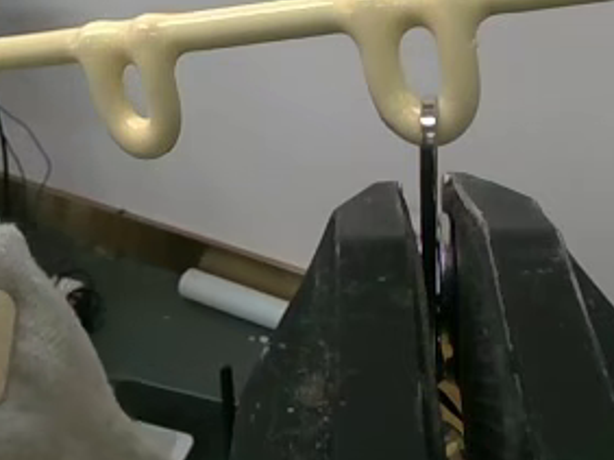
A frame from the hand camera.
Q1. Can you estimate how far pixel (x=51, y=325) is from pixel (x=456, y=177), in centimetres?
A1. 14.3 cm

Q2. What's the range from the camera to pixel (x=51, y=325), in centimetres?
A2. 21.1 cm

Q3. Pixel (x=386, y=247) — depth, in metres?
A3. 0.081 m

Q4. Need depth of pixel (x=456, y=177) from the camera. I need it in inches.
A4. 3.7 in

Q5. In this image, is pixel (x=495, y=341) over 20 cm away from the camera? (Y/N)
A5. N

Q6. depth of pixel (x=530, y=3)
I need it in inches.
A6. 4.0 in

